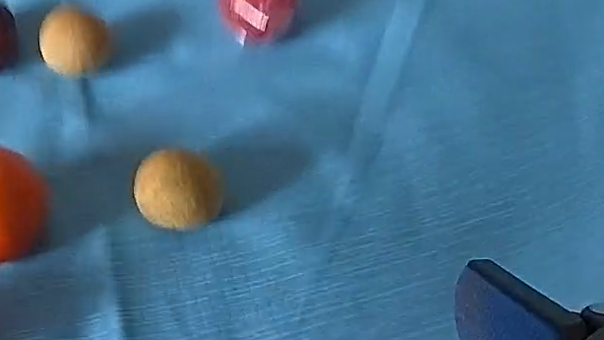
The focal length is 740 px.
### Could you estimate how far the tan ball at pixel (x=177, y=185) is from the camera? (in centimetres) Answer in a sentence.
From where the picture was taken, the tan ball at pixel (x=177, y=185) is about 21.5 cm away.

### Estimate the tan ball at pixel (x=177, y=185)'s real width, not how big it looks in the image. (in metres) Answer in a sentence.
To grasp the tan ball at pixel (x=177, y=185), the gripper must open about 0.027 m.

